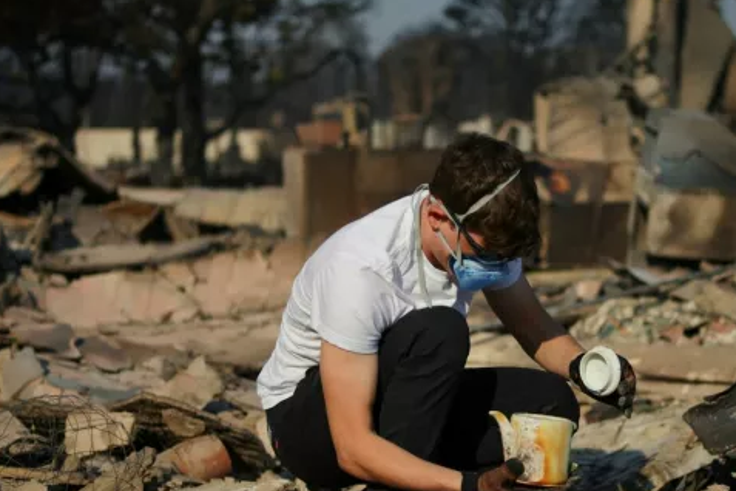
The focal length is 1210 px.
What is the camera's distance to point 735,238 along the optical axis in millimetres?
9060

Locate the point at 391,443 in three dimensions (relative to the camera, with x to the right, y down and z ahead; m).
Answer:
(0.06, 0.54, 3.31)

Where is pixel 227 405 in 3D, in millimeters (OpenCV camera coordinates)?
(-634, 725, 5545)

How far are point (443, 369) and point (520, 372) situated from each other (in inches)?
18.6

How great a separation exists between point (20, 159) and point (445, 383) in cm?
887

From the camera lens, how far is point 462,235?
11.1 ft

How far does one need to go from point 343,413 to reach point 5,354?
365 cm

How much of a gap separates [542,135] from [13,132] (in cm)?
563

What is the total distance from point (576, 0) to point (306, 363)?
1834 inches

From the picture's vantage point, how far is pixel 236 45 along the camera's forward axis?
24.1 metres

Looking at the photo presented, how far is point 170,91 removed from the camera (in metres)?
23.3

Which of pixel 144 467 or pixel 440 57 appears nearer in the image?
pixel 144 467

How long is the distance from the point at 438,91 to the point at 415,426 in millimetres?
26182

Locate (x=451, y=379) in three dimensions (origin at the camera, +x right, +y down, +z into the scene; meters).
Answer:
(0.24, 0.38, 3.45)

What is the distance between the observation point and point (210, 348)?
7334mm

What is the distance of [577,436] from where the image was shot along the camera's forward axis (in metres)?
5.16

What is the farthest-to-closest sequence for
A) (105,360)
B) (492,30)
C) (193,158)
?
(492,30)
(193,158)
(105,360)

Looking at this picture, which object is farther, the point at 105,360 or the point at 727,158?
the point at 727,158

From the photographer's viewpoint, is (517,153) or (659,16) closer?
(517,153)

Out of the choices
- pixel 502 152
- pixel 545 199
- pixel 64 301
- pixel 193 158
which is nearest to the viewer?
pixel 502 152

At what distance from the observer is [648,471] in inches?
171

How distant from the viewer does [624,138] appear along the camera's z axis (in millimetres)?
12762

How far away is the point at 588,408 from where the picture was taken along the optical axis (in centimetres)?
565
